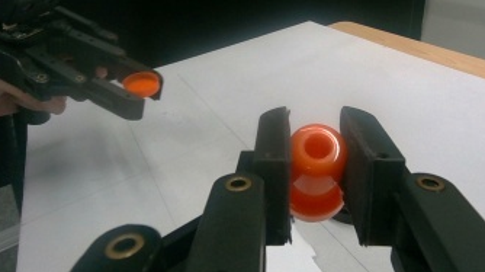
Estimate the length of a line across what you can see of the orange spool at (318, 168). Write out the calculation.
Physical size ≈ 2.8 cm
Edges: (316, 220), (320, 124)
Size in the image = √((320 - 316)² + (220 - 124)²) = 96 px
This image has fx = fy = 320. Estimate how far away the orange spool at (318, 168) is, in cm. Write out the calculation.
Depth = focal length · physical size / size in the image = 320 · 2.8 / 96 = 9.3 cm
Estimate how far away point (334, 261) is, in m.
0.21
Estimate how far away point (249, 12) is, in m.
0.86
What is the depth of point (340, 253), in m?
0.22
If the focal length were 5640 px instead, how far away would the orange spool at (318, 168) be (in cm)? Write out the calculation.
Depth = focal length · physical size / size in the image = 5640 · 2.8 / 96 = 164.5 cm
